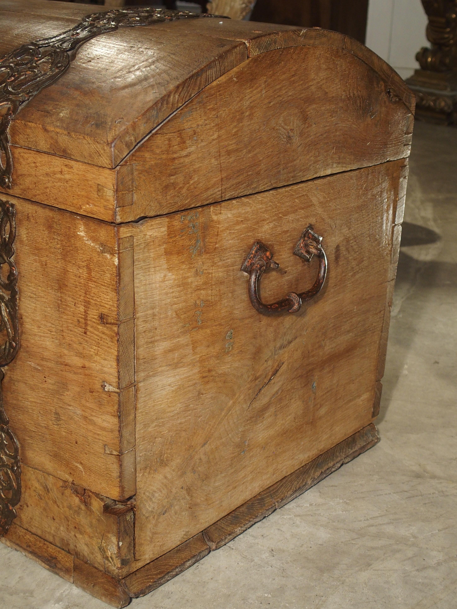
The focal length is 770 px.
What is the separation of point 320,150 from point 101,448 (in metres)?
0.62

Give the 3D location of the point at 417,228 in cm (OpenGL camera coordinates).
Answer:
(79, 32, -321)

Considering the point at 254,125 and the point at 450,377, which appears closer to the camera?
the point at 254,125

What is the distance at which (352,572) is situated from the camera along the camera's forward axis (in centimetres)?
133

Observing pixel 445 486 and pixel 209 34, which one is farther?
pixel 445 486

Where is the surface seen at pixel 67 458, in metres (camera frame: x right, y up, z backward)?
(-0.25, -0.24, -1.21)

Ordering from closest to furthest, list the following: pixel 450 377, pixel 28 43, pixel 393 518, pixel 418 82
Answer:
pixel 28 43 → pixel 393 518 → pixel 450 377 → pixel 418 82

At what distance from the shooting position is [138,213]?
103 centimetres

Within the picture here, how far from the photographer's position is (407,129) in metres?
1.51

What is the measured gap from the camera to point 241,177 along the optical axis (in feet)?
3.87

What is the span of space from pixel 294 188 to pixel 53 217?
0.42m

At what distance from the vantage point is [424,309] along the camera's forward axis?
2488 millimetres

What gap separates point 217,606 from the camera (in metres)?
1.24

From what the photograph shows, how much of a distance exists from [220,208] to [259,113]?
0.16 m

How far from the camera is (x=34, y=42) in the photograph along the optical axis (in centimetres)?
123

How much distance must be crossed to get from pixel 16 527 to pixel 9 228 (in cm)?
54

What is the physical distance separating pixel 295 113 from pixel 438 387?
104cm

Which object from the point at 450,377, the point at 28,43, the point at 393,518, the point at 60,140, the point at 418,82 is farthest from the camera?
the point at 418,82

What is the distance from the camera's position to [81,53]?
3.86ft

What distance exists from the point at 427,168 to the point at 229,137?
306 cm

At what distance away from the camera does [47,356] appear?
3.86ft

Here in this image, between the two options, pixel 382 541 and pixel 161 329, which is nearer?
pixel 161 329

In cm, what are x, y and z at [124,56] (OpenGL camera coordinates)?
(-15, 37, -114)
